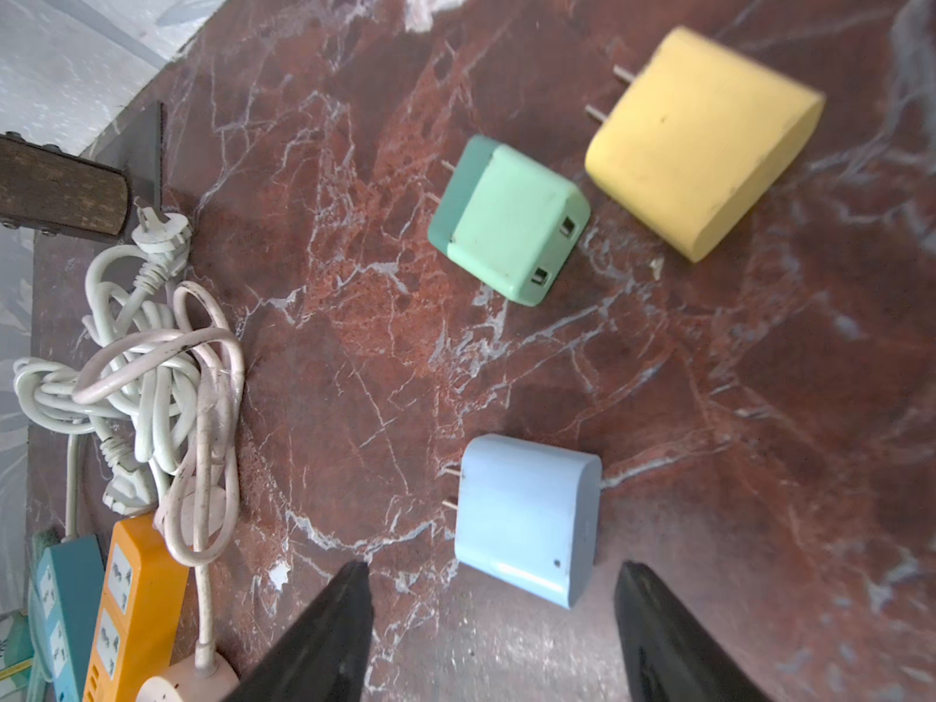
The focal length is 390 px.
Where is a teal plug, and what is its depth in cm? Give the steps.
Pixel: (511, 215)
Edges: (446, 187), (567, 256)
Apparent span = sqrt((567 - 446)**2 + (256 - 187)**2) = 139 px
Physical span ~ 4.9 cm
Distance from the camera = focal length * physical span / apparent span = 390 * 4.9 / 139 = 13.7 cm
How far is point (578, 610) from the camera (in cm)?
14.3
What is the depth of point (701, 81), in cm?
10.3
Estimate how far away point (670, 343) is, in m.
0.130
